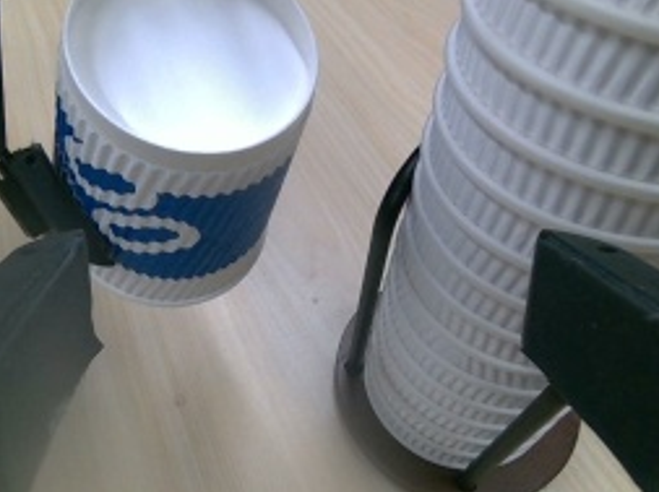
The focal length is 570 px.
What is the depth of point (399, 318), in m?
0.193
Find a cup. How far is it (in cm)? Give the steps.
Position in the image: (186, 55)
Edge pixels: (57, 95), (292, 154)
Apparent size = √((292 − 57)² + (154 − 95)²) = 242 px
Real size ≈ 5.5 cm
Distance from the camera = focal length × real size ÷ apparent size = 570 × 5.5 ÷ 242 = 13.0 cm
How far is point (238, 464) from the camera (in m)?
0.247
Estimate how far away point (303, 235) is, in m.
0.322
